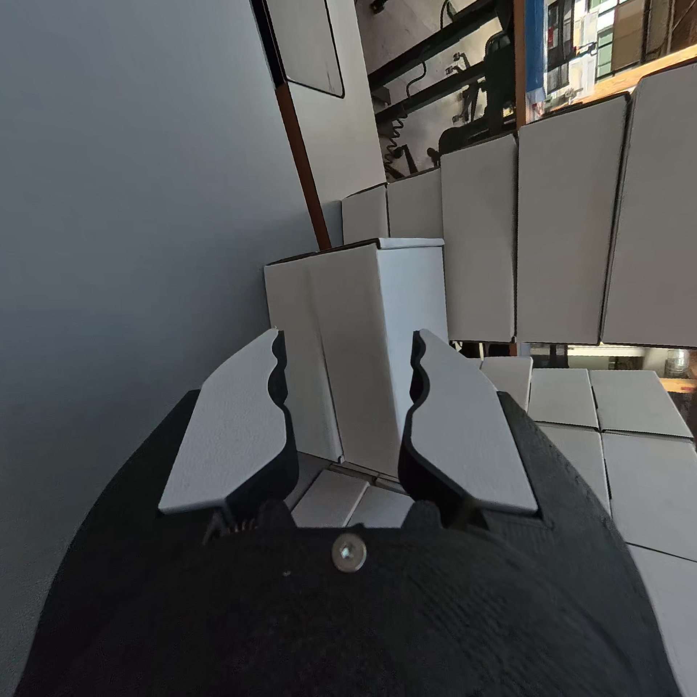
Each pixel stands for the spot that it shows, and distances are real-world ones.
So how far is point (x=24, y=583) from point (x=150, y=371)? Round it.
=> About 10 centimeters apart.
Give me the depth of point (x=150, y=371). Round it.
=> That's 17 centimeters.
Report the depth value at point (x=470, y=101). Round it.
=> Estimated at 304 centimeters.
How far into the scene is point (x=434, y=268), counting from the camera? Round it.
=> The camera is 23 centimeters from point (x=434, y=268).
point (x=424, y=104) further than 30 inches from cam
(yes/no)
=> yes
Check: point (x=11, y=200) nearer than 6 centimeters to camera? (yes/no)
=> no
